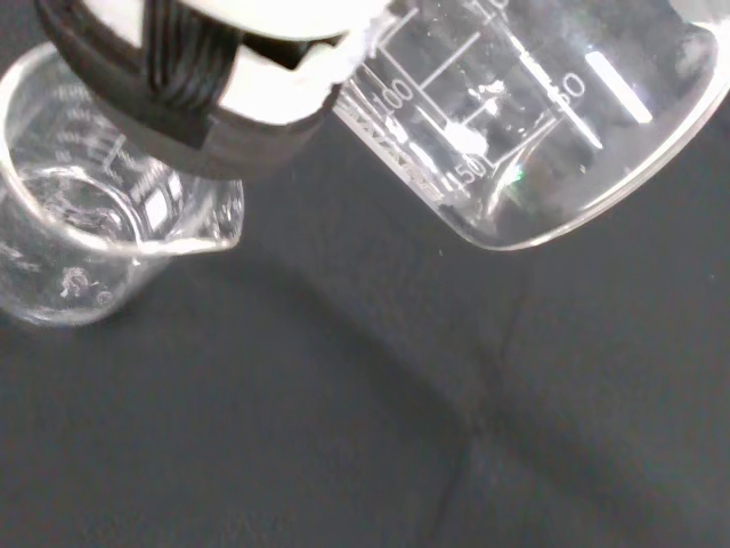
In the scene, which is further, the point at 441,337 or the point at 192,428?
the point at 441,337

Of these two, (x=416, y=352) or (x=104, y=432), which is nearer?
(x=104, y=432)

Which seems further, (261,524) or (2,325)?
(261,524)

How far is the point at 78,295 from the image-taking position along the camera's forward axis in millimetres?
270

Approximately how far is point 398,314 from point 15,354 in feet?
0.584

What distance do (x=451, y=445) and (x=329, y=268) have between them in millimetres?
110

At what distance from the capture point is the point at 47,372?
0.853 feet

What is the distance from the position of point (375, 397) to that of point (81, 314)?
140 mm

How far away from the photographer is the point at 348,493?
31.6cm

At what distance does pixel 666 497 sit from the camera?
17.40 inches

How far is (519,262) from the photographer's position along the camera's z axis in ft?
1.392

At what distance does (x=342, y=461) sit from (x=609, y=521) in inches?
7.25

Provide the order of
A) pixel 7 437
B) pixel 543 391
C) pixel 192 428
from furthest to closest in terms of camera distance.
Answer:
pixel 543 391
pixel 192 428
pixel 7 437

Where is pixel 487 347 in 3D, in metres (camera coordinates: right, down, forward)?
(0.067, 0.041, 0.389)

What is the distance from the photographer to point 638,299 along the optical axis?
48.1cm

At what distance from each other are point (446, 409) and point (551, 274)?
0.417 ft

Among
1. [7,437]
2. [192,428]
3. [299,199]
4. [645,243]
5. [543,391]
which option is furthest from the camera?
[645,243]

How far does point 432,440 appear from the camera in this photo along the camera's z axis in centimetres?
35.1

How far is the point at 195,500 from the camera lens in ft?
0.911

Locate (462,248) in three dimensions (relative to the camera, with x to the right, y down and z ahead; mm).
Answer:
(54, -15, 399)

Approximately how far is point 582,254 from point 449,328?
0.134m

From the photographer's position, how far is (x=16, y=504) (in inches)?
9.57

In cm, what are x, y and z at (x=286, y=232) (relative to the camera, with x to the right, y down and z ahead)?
(-3.9, -2.1, 33.6)
